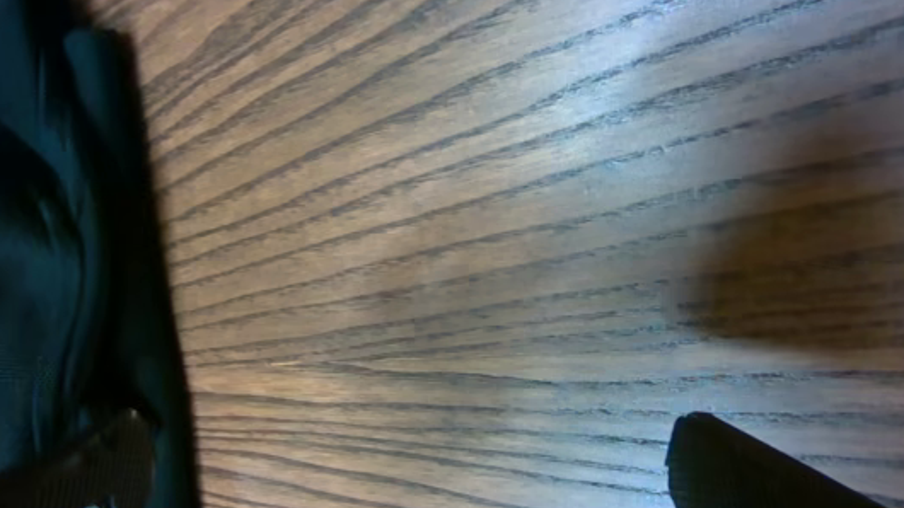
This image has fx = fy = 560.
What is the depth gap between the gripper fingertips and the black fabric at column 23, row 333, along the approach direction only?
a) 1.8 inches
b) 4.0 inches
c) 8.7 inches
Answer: b)
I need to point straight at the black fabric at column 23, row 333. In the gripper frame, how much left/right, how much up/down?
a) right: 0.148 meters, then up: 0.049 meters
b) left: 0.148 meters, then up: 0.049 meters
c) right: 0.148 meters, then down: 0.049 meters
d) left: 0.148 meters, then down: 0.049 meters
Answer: d)
